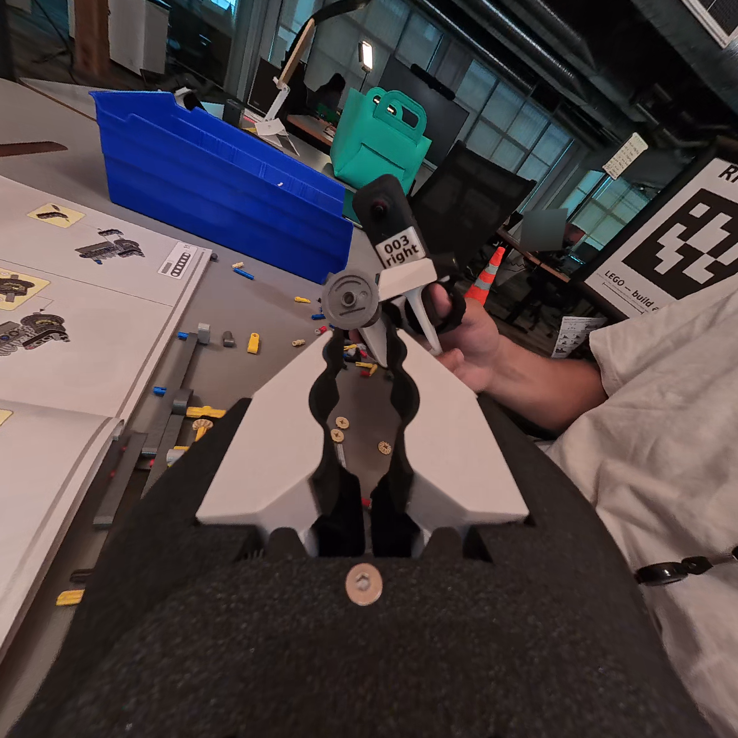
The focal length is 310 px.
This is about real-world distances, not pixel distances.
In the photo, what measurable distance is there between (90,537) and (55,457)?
42 mm

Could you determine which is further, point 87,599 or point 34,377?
point 34,377

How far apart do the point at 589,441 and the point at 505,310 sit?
390.3cm

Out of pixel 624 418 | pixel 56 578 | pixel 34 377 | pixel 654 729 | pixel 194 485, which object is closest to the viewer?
pixel 654 729

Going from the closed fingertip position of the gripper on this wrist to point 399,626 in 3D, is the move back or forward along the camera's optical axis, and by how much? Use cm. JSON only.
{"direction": "back", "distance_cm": 10.8}

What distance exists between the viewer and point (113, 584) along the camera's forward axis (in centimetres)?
5.3

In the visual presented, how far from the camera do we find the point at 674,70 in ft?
11.436

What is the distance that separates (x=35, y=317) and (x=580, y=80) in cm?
656.9

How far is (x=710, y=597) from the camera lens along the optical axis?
0.756 feet

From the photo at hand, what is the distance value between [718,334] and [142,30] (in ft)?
18.728

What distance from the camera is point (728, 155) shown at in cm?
52.2

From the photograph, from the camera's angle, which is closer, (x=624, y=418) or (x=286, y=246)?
(x=624, y=418)

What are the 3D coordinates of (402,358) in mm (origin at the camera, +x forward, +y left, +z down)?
(116, -13, -4)

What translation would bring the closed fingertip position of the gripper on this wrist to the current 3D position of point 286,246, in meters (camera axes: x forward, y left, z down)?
(0.261, 0.111, -0.149)

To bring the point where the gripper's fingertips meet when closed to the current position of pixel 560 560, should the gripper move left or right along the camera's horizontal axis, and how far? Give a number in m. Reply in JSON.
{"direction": "right", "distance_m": 0.035}

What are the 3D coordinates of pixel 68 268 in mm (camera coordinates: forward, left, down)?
(258, 250, -83)

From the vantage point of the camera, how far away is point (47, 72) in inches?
99.32

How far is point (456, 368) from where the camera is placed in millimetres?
272

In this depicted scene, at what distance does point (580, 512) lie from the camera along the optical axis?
65 millimetres

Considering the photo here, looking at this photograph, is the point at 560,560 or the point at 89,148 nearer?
the point at 560,560

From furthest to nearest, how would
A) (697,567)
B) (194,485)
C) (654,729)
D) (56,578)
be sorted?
(697,567)
(56,578)
(194,485)
(654,729)

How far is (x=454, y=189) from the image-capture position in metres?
1.264

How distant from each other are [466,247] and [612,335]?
0.894 metres

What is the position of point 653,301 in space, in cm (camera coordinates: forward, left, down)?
(59.5, -54.6, -13.0)

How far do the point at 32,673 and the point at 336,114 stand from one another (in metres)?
4.614

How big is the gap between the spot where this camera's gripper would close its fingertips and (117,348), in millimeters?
197

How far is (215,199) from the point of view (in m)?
0.367
